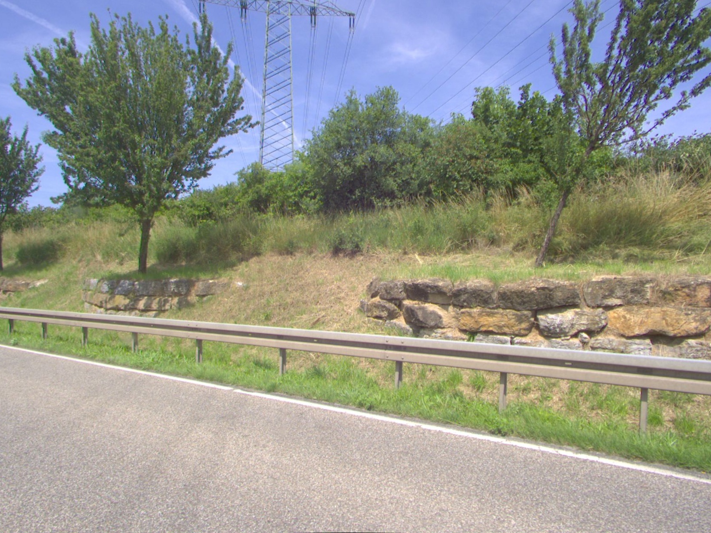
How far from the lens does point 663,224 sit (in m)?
8.63

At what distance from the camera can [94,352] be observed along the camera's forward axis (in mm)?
8497

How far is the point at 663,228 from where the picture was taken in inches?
332

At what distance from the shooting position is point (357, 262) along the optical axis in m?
11.5

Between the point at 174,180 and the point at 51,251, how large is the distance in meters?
12.9

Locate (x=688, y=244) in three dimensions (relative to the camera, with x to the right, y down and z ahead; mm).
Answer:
(5991, -380, 7970)

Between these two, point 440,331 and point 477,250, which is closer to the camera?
point 440,331

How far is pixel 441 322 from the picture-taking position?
24.7 ft

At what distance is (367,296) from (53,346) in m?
6.90

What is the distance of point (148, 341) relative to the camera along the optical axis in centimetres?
1076

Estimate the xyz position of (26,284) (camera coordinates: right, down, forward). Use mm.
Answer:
(-14017, 719, 18337)

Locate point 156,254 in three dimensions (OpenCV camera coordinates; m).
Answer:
(-7.60, -0.44, 16.51)

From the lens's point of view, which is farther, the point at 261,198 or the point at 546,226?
the point at 261,198

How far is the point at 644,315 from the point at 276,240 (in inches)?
399

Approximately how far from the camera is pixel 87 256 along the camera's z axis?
19.3m

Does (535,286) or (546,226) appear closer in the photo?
(535,286)

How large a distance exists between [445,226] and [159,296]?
8190 millimetres

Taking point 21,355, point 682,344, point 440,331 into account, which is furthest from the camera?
point 21,355

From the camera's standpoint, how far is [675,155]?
34.5 feet

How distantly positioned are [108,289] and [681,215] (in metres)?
14.6

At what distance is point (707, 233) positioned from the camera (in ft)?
26.3

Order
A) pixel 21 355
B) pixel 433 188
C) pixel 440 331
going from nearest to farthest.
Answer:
pixel 440 331, pixel 21 355, pixel 433 188

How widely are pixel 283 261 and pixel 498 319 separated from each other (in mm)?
7366
